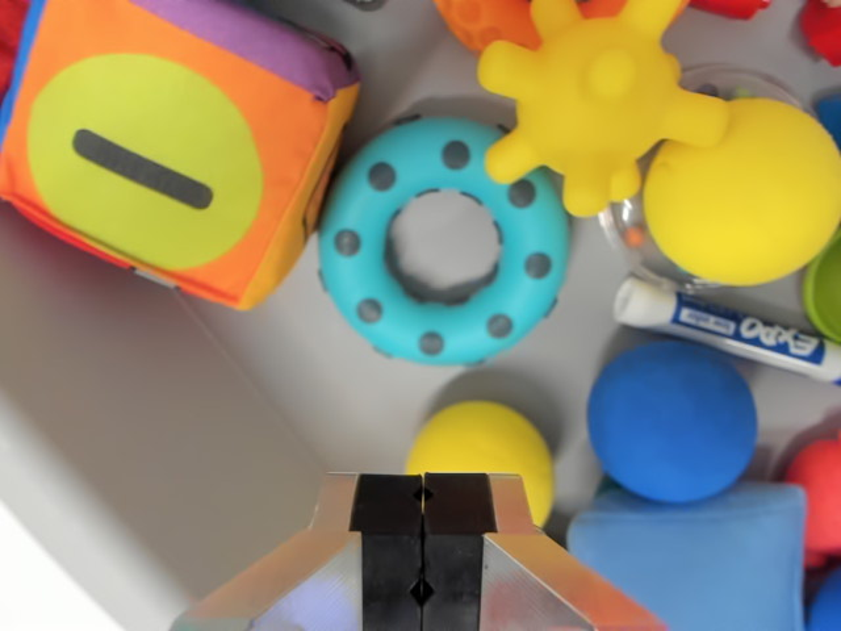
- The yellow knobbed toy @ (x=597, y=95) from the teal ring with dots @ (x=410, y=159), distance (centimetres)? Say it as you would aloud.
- Seven centimetres
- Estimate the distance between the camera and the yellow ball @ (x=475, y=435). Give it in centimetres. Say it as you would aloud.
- Twenty-six centimetres
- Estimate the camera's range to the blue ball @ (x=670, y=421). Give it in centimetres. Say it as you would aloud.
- Twenty-four centimetres
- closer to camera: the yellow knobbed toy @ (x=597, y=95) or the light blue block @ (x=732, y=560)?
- The yellow knobbed toy
